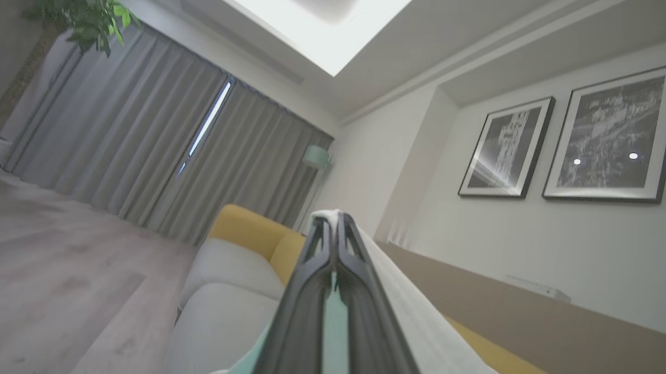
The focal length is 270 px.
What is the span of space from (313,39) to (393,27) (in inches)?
33.31

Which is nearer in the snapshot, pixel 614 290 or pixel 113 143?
pixel 614 290

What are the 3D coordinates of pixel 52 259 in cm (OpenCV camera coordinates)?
(-153.5, 39.6, 136.8)

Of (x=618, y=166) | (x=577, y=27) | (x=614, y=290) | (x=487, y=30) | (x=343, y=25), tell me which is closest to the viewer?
(x=614, y=290)

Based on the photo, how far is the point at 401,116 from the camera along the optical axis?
7.704 feet

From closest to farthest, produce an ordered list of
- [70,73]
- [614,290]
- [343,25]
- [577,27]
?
[614,290]
[577,27]
[343,25]
[70,73]

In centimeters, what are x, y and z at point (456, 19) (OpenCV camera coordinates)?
(81.0, -110.4, 178.9)

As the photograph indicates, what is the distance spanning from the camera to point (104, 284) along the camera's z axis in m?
1.399

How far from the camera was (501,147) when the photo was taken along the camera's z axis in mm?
1603

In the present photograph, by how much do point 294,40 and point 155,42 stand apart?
166.4cm

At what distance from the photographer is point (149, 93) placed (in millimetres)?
2979

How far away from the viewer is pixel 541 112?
1.471 meters

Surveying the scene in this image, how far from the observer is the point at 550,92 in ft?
4.935

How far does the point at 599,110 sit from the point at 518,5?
2.600ft

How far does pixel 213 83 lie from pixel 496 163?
122.99 inches

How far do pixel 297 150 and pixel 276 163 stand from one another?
33.5cm

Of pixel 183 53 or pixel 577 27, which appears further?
pixel 183 53

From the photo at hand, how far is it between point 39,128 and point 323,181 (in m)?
2.963

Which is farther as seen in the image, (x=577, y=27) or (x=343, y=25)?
(x=343, y=25)

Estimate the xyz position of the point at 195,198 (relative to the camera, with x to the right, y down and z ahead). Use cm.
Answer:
(-161.5, 13.2, 312.4)

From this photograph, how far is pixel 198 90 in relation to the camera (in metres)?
3.177

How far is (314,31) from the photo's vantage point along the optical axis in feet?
8.168

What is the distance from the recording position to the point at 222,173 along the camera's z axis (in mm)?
3250
